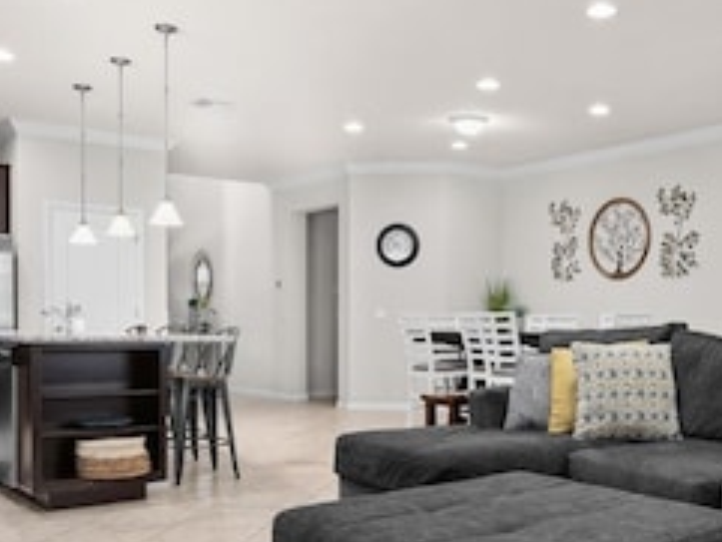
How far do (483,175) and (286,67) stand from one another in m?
3.95

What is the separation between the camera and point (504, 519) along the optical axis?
84.3 inches

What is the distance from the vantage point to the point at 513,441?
343 centimetres

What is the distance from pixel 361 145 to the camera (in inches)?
335

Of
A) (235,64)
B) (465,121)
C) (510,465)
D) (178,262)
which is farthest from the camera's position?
(178,262)

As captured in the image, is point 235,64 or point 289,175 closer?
point 235,64

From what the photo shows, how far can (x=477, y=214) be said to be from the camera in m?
9.44

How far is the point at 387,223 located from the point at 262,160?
138cm

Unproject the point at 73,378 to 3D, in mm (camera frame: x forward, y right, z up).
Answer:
(5003, -1469, -578)

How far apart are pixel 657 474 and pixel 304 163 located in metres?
7.05

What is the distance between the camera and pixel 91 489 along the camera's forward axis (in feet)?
15.5

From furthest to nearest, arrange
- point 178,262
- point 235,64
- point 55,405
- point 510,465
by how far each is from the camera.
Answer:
point 178,262 > point 235,64 > point 55,405 > point 510,465

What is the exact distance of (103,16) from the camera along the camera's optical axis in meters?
5.07

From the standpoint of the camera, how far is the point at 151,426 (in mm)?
5073

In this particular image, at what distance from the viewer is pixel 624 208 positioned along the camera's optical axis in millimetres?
8094

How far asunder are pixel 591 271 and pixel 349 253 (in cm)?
250

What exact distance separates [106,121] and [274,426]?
285cm

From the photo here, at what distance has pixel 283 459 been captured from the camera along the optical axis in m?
6.13

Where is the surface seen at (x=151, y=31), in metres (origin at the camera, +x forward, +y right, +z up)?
(5.29, -1.10, 1.30)

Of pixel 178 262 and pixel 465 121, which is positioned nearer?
pixel 465 121

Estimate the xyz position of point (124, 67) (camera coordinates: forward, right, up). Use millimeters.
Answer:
(6053, -1430, 1258)

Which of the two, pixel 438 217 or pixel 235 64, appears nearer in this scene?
pixel 235 64

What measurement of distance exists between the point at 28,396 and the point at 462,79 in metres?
3.26
